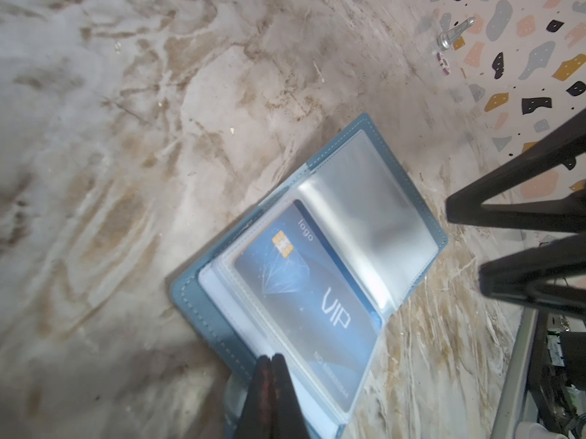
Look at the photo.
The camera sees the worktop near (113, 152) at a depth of 89 mm.
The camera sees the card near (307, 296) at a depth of 117 mm.
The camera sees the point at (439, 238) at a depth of 180 mm.
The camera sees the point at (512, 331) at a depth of 301 mm.
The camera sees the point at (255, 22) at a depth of 166 mm.
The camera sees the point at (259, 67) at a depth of 156 mm.
